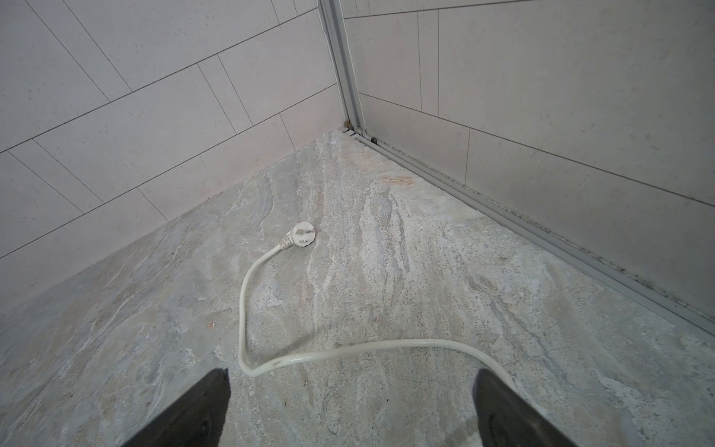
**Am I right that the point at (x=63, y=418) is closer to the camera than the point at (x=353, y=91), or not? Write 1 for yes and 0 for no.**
1

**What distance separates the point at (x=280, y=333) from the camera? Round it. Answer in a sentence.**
I'd say 27 centimeters.

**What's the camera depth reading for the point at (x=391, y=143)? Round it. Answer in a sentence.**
Its depth is about 54 centimeters.

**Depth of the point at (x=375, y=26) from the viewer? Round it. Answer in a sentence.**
That's 41 centimeters.

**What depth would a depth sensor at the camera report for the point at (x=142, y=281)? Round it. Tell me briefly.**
Roughly 40 centimeters from the viewpoint.

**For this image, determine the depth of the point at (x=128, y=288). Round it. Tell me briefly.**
40 centimeters.

